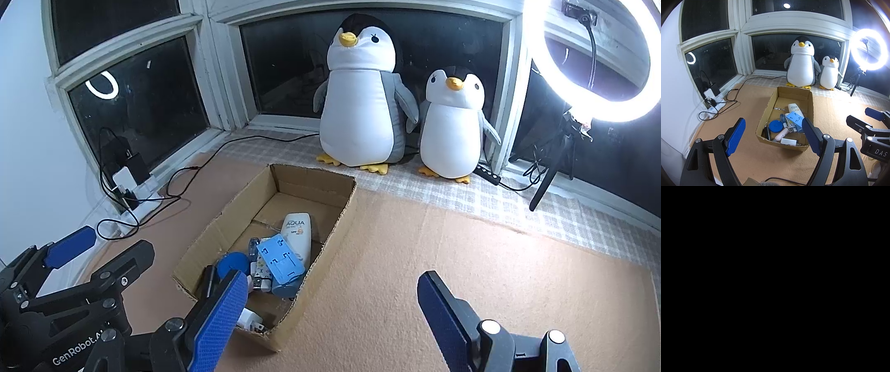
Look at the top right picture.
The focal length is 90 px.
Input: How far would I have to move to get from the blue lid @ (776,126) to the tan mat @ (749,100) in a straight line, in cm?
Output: 21.8
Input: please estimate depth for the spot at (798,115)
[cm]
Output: 30.3
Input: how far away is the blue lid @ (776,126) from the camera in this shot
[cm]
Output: 29.8
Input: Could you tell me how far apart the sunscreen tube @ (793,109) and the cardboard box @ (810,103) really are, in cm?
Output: 8.0
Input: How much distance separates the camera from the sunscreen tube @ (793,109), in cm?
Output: 34.3
